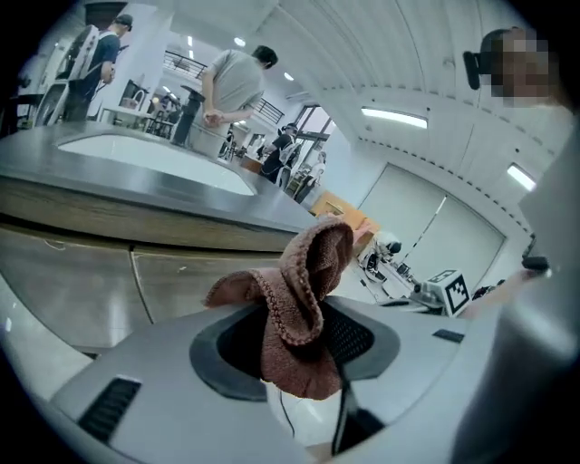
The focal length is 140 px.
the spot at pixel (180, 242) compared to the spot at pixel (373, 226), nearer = The spot at pixel (180, 242)
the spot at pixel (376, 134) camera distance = 9 feet
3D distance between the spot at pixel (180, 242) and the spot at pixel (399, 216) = 13 feet
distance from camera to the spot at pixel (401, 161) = 9 feet
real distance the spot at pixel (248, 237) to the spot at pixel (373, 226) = 10 feet
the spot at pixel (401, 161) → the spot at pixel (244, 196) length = 14 feet
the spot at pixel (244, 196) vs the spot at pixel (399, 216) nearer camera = The spot at pixel (244, 196)
